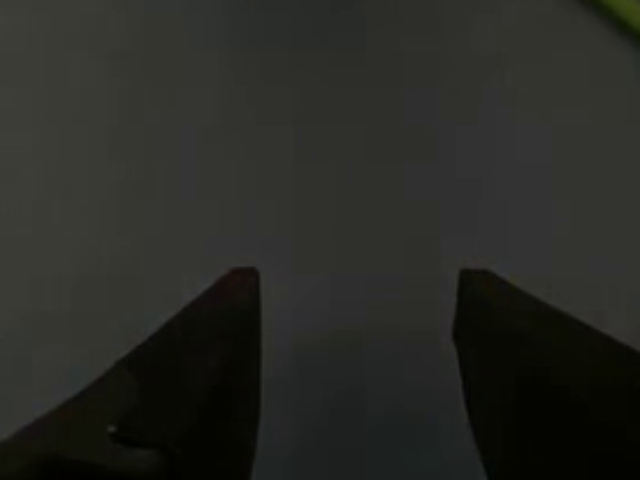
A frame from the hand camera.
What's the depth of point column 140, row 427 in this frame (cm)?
6.3
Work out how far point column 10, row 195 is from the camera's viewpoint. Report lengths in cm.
13.2
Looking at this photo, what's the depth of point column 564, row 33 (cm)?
14.9
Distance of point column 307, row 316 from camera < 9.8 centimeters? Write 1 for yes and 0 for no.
0
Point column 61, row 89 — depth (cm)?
13.9
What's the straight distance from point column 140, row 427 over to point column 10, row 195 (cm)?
8.3
